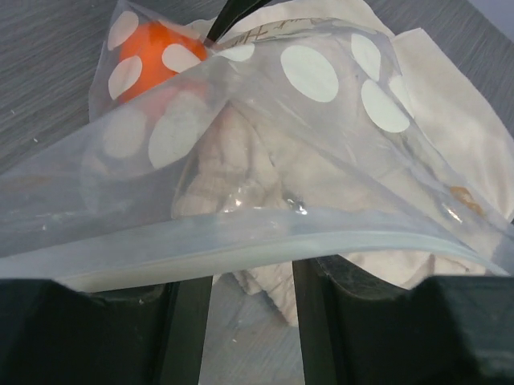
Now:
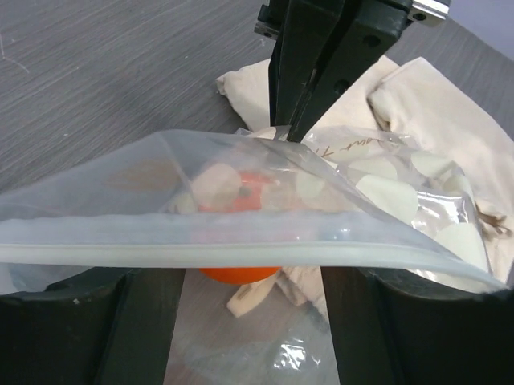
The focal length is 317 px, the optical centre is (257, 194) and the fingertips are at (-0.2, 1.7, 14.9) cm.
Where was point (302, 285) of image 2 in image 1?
[256, 273]
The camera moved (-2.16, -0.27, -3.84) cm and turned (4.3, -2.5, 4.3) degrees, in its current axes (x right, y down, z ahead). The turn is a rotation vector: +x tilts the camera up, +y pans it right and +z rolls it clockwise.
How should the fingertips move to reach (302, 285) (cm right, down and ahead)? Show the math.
Match in image 1: (256, 273)
Lens distortion: small
Without the rotation = (256, 273) rotated by (-4.3, 2.5, -4.3) degrees = (277, 298)
Shift in x = 277 - 302 = -25 px
Pixels from centre = 277 - 257 = 20 px
Depth = (focal length * move right - pixels from centre * move ahead) / shift = (317 * (-2.16) - 20 * (-3.84)) / (-25) = (-684.72 - (-76.8)) / (-25) = -607.92 / (-25) = 24.3 cm
Right of the camera = (x - centre x) * depth / focal length = (302 - 257) * 24.3 / 317 = 3.4 cm
Down from the camera = (y - centre y) * depth / focal length = (285 - 194) * 24.3 / 317 = 7.0 cm
From the fingertips = (right, down, depth) - fingertips = (3.4, 7.0, 24.3) - (-0.2, 1.7, 14.9) = (3.6, 5.3, 9.4) cm
Between the fingers? no
